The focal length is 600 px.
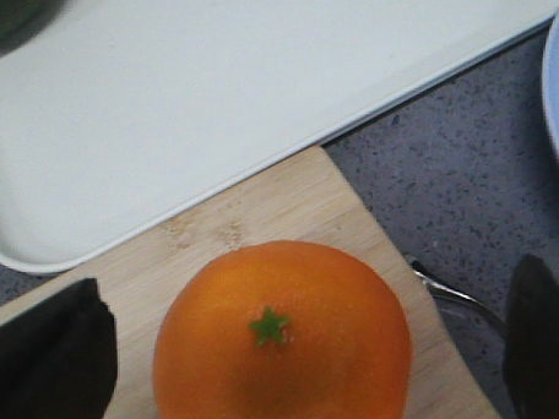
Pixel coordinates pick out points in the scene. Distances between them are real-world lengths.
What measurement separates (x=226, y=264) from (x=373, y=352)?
4.9 cm

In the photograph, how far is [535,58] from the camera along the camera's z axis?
277 mm

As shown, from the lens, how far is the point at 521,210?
241 mm

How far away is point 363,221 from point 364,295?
0.229 feet

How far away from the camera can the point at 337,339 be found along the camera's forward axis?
0.501 ft

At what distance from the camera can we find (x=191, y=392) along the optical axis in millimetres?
156

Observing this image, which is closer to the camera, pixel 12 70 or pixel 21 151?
pixel 21 151

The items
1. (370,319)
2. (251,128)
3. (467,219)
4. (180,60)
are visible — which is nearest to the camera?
(370,319)

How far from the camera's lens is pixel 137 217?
0.25 m

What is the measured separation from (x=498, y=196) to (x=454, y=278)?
4.2cm

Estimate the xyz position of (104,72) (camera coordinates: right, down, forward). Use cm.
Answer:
(-8.2, -6.5, 29.2)

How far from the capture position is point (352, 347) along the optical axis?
0.500ft

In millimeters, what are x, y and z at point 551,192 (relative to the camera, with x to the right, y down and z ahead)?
(113, -7, 244)

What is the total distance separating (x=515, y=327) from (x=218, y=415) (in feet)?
0.26

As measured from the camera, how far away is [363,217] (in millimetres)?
229

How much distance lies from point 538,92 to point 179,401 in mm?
208

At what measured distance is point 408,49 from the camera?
0.920 ft

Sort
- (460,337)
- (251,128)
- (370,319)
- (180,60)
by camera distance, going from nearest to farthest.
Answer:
(370,319) < (460,337) < (251,128) < (180,60)

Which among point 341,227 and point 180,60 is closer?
point 341,227

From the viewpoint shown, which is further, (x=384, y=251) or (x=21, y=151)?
(x=21, y=151)

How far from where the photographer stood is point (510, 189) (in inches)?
9.69

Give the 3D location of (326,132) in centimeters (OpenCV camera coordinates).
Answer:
(2.0, -3.2, 24.9)

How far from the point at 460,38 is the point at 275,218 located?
0.431ft
